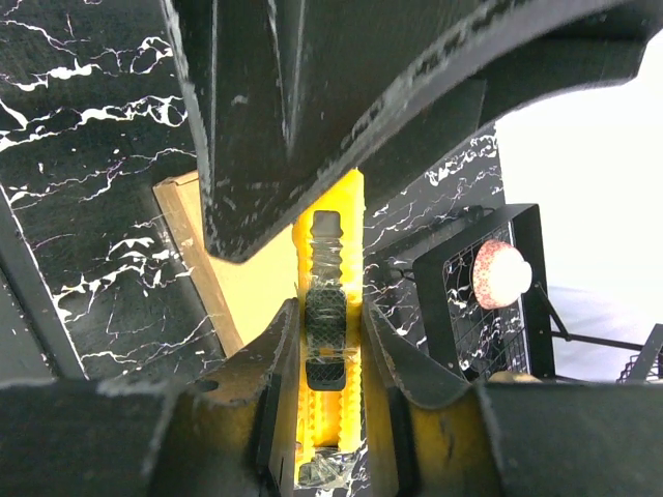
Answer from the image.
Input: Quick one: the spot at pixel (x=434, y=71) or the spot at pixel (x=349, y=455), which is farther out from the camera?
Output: The spot at pixel (x=349, y=455)
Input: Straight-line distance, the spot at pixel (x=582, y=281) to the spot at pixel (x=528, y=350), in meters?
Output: Approximately 0.170 metres
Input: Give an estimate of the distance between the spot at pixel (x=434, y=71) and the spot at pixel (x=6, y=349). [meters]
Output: Approximately 0.353 metres
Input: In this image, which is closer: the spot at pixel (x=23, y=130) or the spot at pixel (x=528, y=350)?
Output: The spot at pixel (x=23, y=130)
